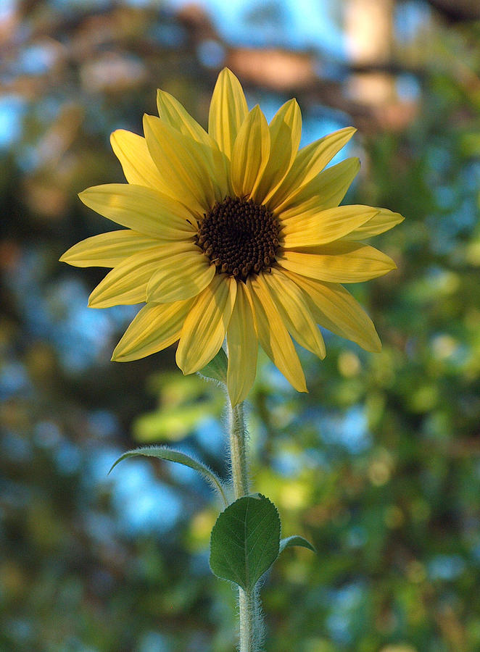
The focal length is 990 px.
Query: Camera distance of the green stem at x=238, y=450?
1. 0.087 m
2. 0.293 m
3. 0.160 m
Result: 2
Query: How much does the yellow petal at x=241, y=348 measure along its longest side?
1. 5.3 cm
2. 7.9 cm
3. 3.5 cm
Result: 3
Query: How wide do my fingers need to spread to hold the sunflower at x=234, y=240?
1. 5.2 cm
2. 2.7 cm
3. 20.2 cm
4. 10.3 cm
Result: 4
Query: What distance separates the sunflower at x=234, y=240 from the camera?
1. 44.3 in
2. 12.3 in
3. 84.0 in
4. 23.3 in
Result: 2
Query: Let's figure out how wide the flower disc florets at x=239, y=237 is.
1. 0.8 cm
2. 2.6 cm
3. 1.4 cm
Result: 2
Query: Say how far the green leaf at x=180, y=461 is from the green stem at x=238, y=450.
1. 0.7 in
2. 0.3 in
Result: 1
